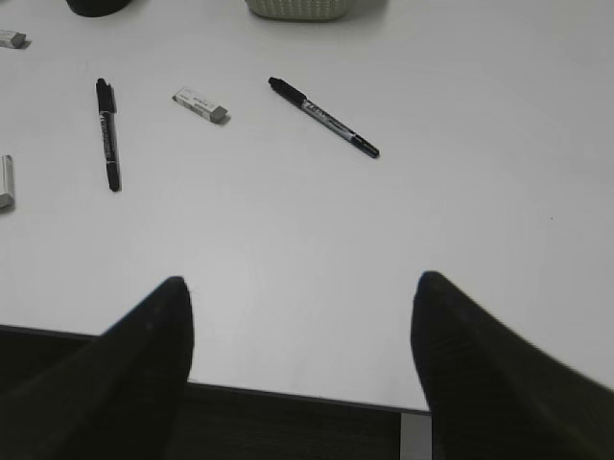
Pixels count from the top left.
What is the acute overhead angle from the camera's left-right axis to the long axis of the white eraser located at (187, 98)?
37 degrees
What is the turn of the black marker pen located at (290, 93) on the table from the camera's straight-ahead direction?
43 degrees
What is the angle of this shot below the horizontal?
61 degrees
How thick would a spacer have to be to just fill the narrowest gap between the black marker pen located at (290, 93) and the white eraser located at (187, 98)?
5.3 cm
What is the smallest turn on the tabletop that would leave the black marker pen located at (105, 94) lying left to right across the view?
74 degrees
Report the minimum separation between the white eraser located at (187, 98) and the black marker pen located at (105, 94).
5.6 cm
